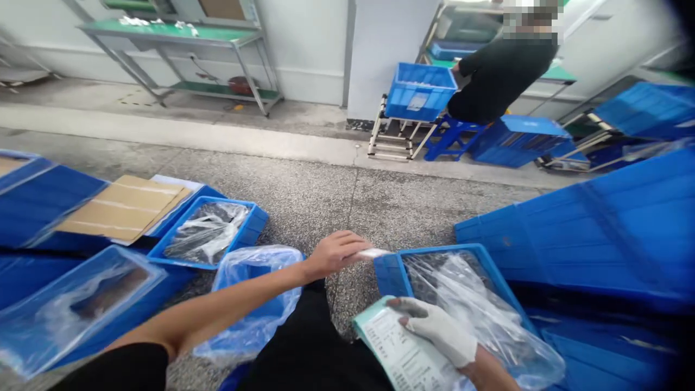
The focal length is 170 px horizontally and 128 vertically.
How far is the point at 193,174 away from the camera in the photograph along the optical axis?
5.702 ft

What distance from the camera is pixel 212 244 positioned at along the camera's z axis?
1052mm

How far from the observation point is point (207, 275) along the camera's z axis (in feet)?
4.056

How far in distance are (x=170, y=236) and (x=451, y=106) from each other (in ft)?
8.579

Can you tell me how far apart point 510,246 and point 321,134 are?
2.277 metres

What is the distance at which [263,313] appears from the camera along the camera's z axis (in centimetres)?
94.8

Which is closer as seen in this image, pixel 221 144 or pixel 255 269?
pixel 255 269

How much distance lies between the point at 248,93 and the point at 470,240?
3281mm

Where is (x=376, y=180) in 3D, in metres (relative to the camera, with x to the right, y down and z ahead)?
(0.327, -0.203, 1.703)

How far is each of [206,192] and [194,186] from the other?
9.5 cm

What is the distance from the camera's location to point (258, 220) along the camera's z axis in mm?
1280

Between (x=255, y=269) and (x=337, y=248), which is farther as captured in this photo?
(x=255, y=269)

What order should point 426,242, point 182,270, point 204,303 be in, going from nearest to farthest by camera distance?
point 204,303, point 182,270, point 426,242

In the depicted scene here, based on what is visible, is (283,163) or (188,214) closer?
(188,214)

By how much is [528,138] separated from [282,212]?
2.543 meters

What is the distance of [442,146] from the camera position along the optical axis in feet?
6.303

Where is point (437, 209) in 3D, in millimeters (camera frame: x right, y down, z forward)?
(893, 187, 1612)

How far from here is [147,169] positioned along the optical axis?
1.775 meters

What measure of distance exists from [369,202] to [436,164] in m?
1.086

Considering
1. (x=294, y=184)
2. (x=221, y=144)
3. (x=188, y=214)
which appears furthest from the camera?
(x=221, y=144)

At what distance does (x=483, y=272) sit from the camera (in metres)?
0.779

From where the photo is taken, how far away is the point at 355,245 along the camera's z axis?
0.310m

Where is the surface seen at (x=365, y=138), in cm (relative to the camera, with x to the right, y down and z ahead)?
(27.3, -97.1, 217.1)
